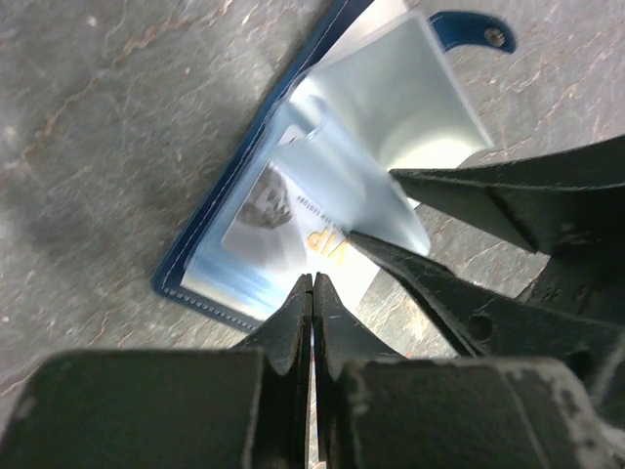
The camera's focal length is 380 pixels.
Query: What distance separates the spot at [556, 125] from the camera? Give it in millimetres. Digits only.
Result: 309
Query: Quick one: depth of the spot at [213, 104]? Give it in millimetres. Digits only.
Result: 138
Query: Which of the spot at [112, 175] and the spot at [349, 122] is at the front, depth-wise?
Result: spot at [112, 175]
Query: Based on this photo, what's the distance between the spot at [556, 125] and the spot at [124, 237]? Give it in millimetres. Digits only.
Result: 329
Query: What depth would a depth sensor at the camera report for the spot at [105, 106]? Give it in millimetres. Digits only.
Result: 118
